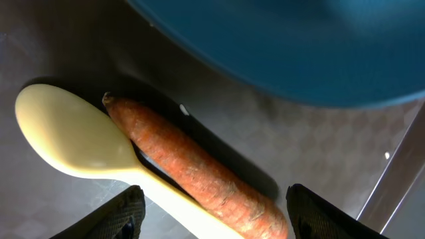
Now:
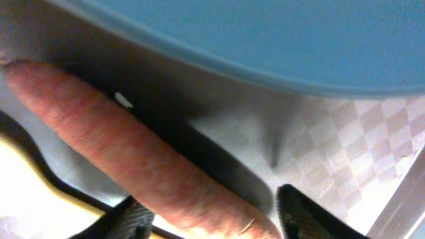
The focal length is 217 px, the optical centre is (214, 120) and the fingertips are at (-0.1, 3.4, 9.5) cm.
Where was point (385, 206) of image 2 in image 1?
[371, 195]
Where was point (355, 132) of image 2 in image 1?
[347, 133]
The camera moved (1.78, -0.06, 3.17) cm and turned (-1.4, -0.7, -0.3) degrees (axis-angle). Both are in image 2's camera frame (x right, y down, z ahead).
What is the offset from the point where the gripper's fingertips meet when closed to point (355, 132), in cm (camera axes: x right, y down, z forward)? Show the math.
In image 1: (347, 133)
Lens distortion: small
Without the rotation = (347, 133) rotated by (1.4, 0.7, 0.3) degrees = (350, 128)
Shift in x = 350 - 355 = -5 px, too small to triangulate
Depth ~ 10.7 cm
Right of the camera = (x - centre x) * depth / focal length = (355 - 214) * 10.7 / 217 = 7.0 cm
Down from the camera = (y - centre y) * depth / focal length = (132 - 120) * 10.7 / 217 = 0.6 cm
From the fingertips = (right, down, depth) - fingertips = (7.0, 0.6, 10.7) - (-0.1, 3.4, 9.5) = (7.1, -2.8, 1.2) cm
Between the fingers? no
